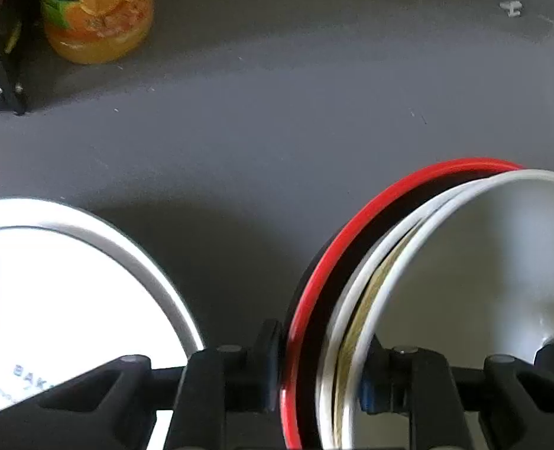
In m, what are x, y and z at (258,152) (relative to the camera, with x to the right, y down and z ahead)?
(-0.013, -0.049, 0.298)

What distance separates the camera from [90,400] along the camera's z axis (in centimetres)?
8.3

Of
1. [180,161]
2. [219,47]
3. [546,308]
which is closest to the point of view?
[546,308]

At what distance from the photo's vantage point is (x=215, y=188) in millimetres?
283

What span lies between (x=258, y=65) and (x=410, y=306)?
22.4cm

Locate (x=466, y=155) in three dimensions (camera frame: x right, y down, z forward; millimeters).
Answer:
(158, -59, 342)

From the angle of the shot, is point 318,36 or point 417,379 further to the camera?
point 318,36

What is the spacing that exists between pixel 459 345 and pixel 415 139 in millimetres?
196

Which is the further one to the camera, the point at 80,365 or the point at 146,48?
the point at 146,48

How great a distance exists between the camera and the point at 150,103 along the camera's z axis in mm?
292

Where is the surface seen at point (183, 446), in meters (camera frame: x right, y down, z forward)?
(-0.016, 0.036, 0.065)

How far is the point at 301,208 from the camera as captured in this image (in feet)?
0.957

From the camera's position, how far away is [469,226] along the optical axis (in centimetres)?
17.1

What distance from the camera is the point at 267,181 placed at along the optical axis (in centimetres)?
29.2

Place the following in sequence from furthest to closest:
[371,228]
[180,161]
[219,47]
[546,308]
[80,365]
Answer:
[219,47]
[180,161]
[80,365]
[546,308]
[371,228]

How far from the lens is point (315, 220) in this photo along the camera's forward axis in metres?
0.291

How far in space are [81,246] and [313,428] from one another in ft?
0.528

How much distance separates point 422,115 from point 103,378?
0.326 metres

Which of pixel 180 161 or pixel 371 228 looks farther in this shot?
pixel 180 161

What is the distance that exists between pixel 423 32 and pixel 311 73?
0.141m

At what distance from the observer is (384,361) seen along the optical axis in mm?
107

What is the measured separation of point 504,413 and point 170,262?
0.217 meters

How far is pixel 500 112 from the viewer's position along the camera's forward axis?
14.63 inches
